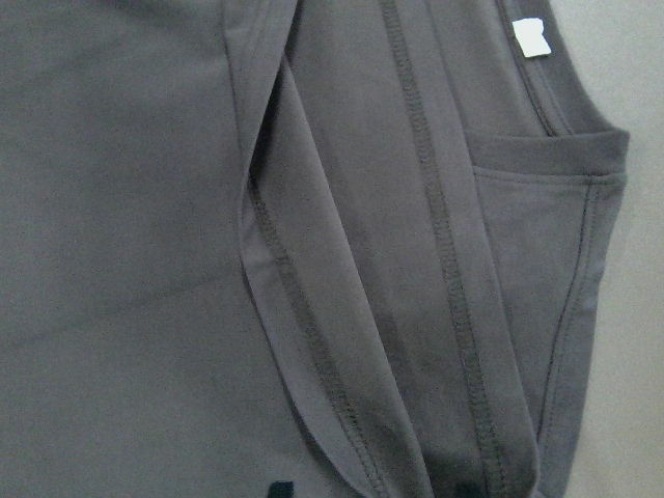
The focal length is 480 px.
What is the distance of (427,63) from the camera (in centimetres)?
22.6

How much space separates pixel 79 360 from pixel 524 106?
9.16 inches

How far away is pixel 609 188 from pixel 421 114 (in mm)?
88

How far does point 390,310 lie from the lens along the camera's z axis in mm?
208

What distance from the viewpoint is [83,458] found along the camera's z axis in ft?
0.69

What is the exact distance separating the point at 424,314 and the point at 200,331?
99 mm

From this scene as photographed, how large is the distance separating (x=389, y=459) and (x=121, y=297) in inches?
5.43

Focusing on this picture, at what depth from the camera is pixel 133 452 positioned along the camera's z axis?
208 mm

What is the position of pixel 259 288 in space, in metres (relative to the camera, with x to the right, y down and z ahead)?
(-0.033, 0.018, 0.214)

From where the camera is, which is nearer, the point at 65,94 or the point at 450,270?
the point at 450,270

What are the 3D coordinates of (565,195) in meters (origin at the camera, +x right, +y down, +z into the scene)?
(0.102, -0.023, 0.209)

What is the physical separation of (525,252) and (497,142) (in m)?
0.05

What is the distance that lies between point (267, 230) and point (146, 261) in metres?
0.06

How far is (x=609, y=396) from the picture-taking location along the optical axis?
19.5 cm

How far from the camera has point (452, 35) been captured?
8.97 inches

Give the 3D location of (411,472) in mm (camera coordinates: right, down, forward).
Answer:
(31, 91, 193)

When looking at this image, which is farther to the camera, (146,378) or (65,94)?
(65,94)

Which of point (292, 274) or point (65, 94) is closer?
point (292, 274)

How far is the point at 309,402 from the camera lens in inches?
7.97

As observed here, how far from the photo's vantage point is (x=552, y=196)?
210 mm

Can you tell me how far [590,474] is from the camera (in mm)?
191
